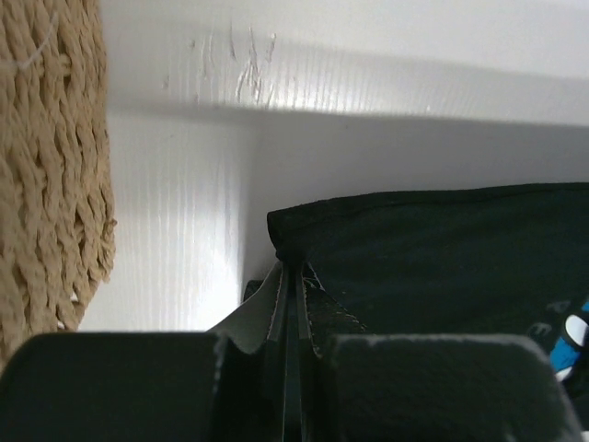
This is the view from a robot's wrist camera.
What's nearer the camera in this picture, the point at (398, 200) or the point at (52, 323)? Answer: The point at (52, 323).
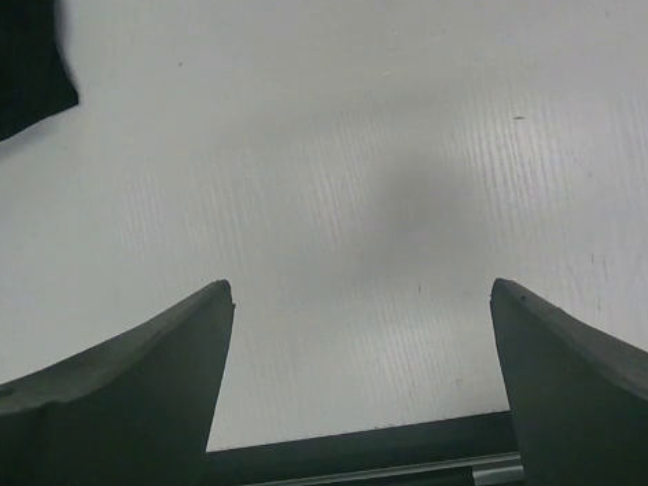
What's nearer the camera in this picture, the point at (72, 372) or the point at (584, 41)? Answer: The point at (72, 372).
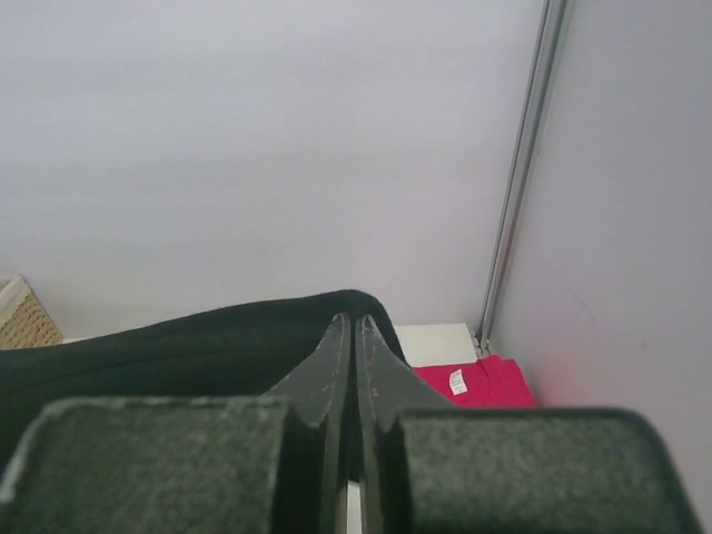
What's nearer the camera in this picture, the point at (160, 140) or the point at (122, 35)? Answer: The point at (122, 35).
